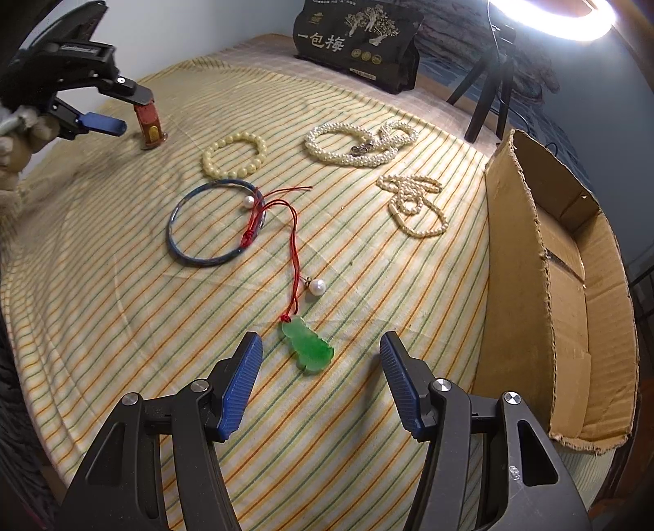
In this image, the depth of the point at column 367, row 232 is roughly 6.2 inches.
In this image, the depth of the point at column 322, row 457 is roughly 3.8 inches.
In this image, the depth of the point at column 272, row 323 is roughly 5.0 inches.
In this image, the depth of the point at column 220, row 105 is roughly 9.0 inches.
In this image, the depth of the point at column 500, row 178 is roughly 6.1 inches.
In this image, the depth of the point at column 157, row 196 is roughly 6.3 inches.
